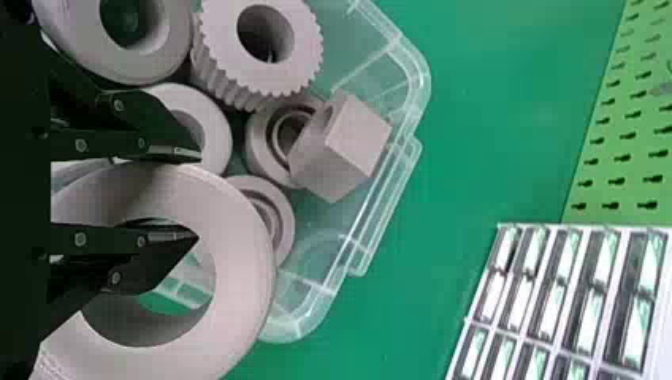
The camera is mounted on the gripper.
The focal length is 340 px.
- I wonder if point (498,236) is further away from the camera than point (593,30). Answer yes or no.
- no
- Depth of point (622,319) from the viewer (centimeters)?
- I'd estimate 36.1 centimetres.
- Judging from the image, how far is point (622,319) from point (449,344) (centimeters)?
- Roughly 21.6 centimetres.
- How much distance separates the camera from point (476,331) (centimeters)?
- Somewhere near 48.5 centimetres.
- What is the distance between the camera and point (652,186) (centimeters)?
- Point (652,186) sits about 54.8 centimetres away.
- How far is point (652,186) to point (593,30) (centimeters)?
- About 39.4 centimetres.
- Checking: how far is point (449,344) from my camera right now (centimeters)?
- That's 50.0 centimetres.
